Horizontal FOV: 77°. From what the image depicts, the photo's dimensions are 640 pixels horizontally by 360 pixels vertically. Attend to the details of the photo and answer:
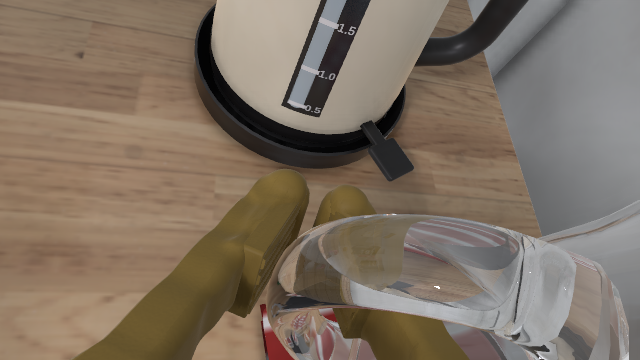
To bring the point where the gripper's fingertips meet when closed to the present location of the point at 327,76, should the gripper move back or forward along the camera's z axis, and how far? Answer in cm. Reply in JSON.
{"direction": "forward", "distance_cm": 11.3}

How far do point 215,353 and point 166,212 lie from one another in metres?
0.095

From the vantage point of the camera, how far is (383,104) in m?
0.296

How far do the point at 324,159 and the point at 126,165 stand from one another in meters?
0.138

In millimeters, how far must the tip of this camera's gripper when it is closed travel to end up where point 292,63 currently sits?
138

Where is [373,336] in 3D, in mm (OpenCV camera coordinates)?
(13, 39, 101)

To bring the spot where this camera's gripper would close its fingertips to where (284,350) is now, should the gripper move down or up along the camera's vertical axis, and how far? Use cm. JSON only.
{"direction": "down", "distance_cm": 8.9}

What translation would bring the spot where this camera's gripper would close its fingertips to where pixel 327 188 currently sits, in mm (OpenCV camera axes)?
(10, -4, 180)

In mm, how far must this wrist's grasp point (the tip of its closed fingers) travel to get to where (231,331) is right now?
148

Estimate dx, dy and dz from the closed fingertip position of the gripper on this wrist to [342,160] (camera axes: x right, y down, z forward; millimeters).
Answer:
(21, -26, 181)

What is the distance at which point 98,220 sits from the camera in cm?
25.4

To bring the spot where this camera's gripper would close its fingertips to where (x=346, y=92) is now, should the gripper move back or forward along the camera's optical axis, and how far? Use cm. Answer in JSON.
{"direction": "forward", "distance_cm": 12.7}

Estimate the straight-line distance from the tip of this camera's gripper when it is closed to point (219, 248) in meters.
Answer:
0.047

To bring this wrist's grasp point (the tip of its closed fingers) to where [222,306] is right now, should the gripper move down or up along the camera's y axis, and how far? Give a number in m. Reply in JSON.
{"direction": "down", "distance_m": 0.018}

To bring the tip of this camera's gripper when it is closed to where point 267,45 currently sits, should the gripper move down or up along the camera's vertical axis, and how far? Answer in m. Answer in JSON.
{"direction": "up", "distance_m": 0.092}

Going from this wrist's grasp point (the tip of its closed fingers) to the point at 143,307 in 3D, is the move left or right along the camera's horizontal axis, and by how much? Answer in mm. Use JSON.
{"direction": "left", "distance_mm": 28}

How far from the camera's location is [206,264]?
0.087 meters

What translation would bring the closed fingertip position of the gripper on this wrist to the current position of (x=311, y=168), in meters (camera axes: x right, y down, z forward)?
(-0.003, -0.020, 0.181)

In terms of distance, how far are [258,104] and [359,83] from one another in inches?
2.87

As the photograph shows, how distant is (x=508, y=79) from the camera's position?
2.207 feet
